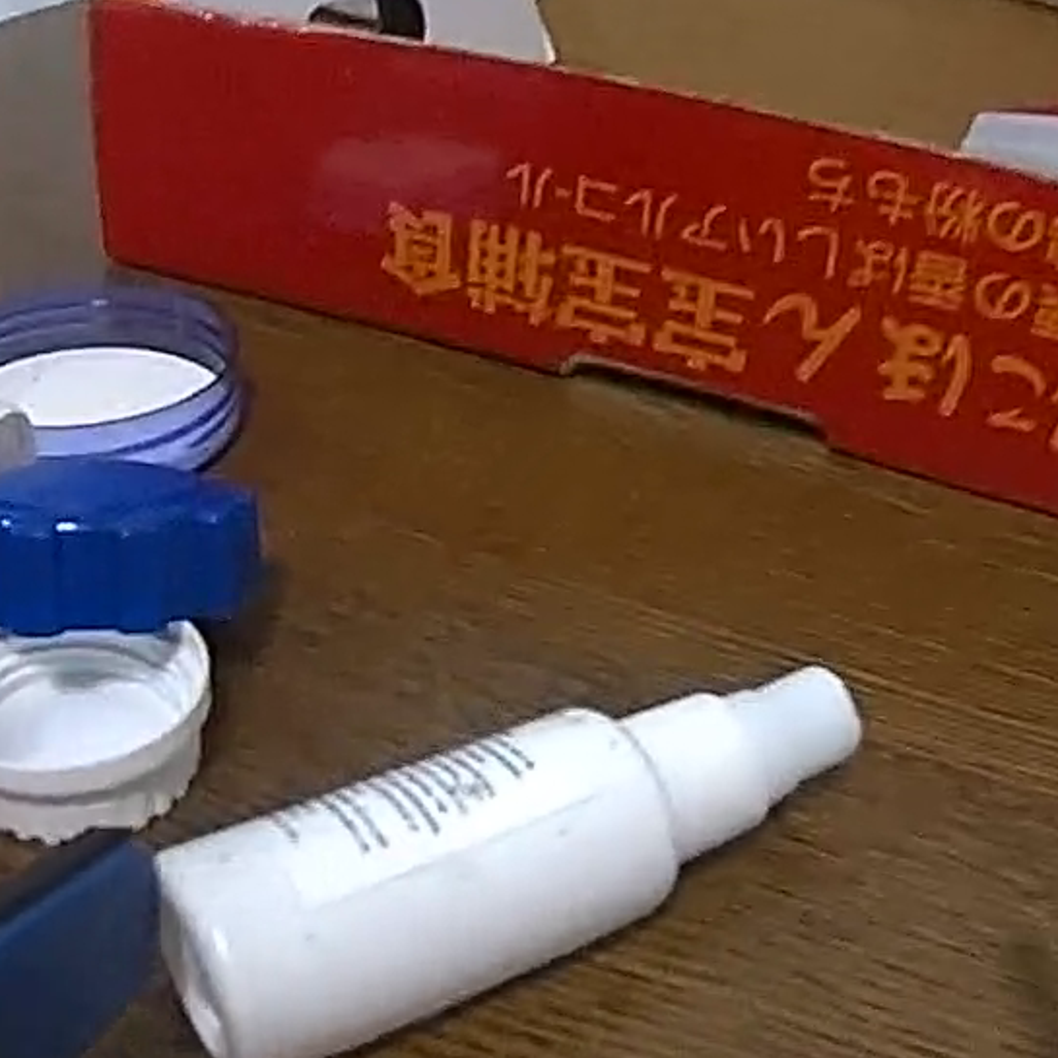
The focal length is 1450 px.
(1) Is the breadth of the big white bottle smaller than 5 cm?
Solution: Yep.
(2) Give the depth of the red box seen at (728, 200) relative to the camera. No need to be exact.
Solution: 28 cm.
(3) What is the distance between the camera and the white cap seen at (61, 734)? No need to be exact.
Solution: 18 cm.
(4) Give an estimate of the distance between the big white bottle seen at (319, 928) and the red box seen at (728, 200). No need to be exact.
Solution: 17 cm.
